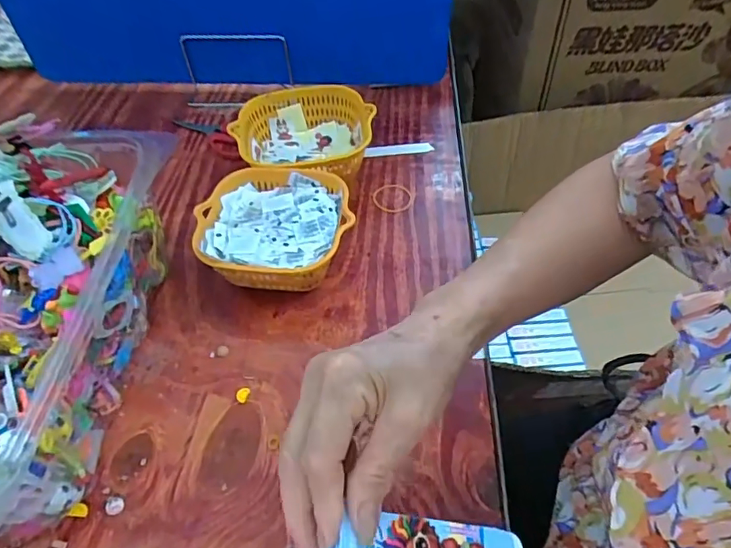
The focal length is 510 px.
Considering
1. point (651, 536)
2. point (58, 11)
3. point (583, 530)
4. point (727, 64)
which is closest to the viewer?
point (651, 536)

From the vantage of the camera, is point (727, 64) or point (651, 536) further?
point (727, 64)

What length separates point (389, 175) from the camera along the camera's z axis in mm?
616

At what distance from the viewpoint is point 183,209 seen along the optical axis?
593 mm

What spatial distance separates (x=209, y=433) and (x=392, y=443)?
0.22 m

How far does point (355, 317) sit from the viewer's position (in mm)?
480

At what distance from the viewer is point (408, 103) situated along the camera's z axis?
715mm

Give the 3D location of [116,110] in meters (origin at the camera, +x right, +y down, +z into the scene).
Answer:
(-0.355, -0.233, 0.726)

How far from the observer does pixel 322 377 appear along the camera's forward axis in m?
0.26

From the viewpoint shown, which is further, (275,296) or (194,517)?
(275,296)

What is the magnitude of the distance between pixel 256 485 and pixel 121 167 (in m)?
0.31

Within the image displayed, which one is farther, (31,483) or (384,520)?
(31,483)

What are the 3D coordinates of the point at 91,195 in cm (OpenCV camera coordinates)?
(-23.1, -6.6, 42.9)

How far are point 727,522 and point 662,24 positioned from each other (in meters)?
0.83

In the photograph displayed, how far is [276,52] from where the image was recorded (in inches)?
28.20

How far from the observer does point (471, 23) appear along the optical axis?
113.9cm

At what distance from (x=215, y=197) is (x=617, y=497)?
16.55 inches

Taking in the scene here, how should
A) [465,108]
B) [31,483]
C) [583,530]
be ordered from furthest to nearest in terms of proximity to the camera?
[465,108]
[583,530]
[31,483]

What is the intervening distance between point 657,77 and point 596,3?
0.20 metres

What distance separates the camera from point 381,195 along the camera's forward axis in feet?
1.92

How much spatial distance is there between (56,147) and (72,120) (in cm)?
33.8

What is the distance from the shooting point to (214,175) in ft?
2.13

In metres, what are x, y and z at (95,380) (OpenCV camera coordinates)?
(-0.219, 0.086, 0.413)
